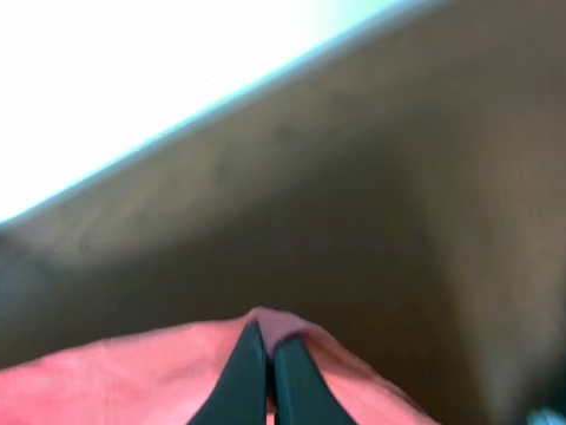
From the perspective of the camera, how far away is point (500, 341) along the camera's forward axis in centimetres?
34.0

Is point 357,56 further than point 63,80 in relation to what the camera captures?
Yes

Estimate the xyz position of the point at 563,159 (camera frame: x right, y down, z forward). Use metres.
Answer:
(0.252, -0.047, 0.352)

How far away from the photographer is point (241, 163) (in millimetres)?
477

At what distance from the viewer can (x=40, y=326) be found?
545mm

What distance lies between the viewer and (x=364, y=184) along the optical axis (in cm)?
41.4

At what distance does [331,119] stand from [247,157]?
113 mm

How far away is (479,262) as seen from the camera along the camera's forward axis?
35.9cm

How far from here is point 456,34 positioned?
0.41m

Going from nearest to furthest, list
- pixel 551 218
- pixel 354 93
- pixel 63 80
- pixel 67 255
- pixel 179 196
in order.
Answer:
pixel 551 218 < pixel 63 80 < pixel 354 93 < pixel 179 196 < pixel 67 255

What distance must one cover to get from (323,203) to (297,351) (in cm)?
35.5

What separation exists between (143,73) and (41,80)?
0.10 meters

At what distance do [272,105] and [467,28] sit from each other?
227mm

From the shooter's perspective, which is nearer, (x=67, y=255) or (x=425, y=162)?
(x=425, y=162)

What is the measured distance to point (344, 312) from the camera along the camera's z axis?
15.47 inches

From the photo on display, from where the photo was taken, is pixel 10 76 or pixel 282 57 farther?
pixel 282 57

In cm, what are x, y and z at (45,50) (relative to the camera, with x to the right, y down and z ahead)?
(-21.8, -14.9, 33.8)

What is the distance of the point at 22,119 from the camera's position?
1.354ft

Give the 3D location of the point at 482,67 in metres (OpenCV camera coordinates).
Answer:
(0.203, -0.147, 0.395)

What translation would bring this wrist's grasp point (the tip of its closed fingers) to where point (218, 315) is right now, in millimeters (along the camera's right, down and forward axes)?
(-71, 86, 349)

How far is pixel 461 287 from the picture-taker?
36.0cm

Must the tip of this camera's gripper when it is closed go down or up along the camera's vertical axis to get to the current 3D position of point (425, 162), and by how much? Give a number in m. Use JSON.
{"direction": "up", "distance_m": 0.086}

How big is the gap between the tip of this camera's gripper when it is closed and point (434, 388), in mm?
317

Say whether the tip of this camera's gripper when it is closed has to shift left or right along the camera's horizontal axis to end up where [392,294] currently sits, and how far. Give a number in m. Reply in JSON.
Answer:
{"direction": "right", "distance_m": 0.111}

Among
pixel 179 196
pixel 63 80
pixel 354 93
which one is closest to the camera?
pixel 63 80

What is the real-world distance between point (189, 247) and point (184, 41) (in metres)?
0.24

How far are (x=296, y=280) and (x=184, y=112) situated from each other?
26.2cm
